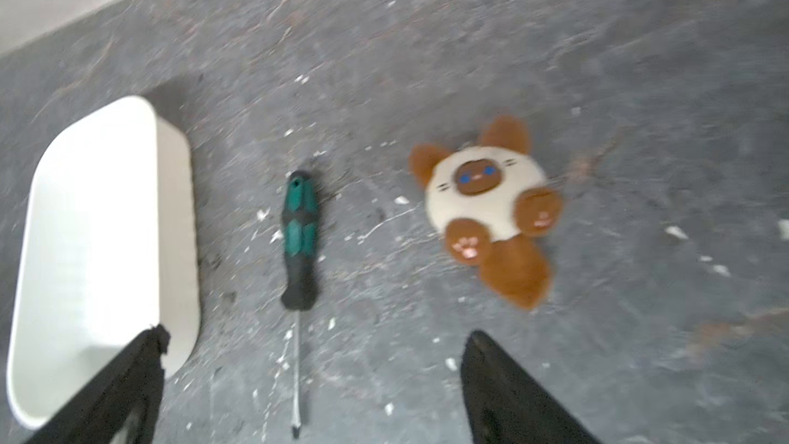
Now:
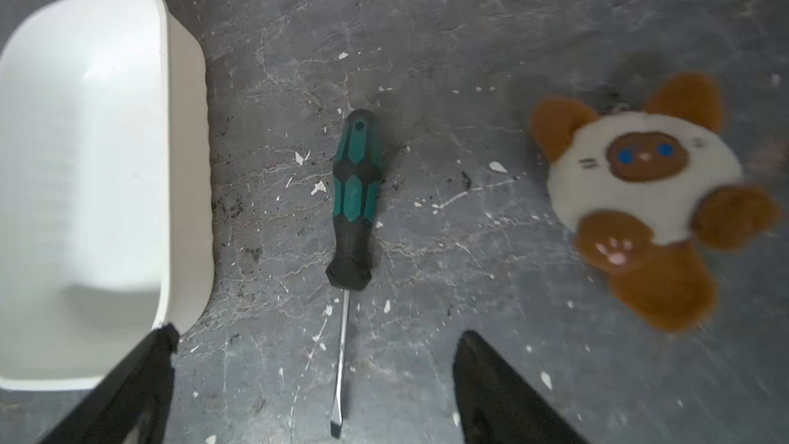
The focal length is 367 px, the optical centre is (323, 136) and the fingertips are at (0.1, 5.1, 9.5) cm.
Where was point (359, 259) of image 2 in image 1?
[304, 286]
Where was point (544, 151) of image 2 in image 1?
[421, 183]
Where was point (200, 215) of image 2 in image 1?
[186, 268]
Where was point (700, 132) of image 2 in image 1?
[512, 154]
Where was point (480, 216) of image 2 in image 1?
[393, 240]
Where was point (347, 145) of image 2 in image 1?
[287, 198]
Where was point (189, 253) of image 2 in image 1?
[177, 297]
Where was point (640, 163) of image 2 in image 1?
[474, 182]
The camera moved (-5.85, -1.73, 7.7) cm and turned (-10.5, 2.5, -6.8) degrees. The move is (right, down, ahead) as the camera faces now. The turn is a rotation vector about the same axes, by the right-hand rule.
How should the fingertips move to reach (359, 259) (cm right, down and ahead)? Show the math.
Match in image 1: (304, 286)
Lens distortion: small
With the camera's turn undone = (304, 286) rotated by (10.5, -2.5, 6.8) degrees = (276, 209)
Disparity in x = 276 - 359 = -83 px
Pixels from centre = 276 - 323 = -47 px
Depth = (focal length * move right - pixels from centre * move ahead) / disparity = (367 * (-5.85) - (-47) * 7.7) / (-83) = (-2146.95 - (-361.9)) / (-83) = -1785.05 / (-83) = 21.5 cm
Right of the camera ~ 2.1 cm
Down from the camera ~ 6.7 cm
Offset = (right, down, depth) - fingertips = (2.1, 6.7, 21.5) - (0.1, 5.1, 9.5) = (2.0, 1.6, 12.0) cm
Would the fingertips close on that exact spot? no
